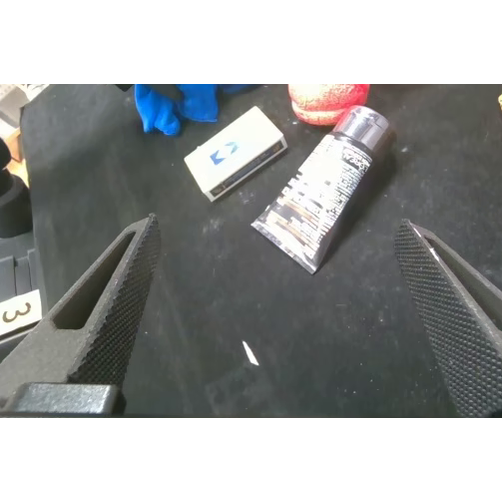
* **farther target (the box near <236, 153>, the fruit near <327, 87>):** The box
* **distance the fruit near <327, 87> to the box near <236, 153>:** 10.6 cm
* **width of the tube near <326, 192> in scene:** 5.5 cm
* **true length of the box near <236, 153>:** 9.8 cm
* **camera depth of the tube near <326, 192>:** 25.3 cm
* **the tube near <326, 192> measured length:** 12.9 cm
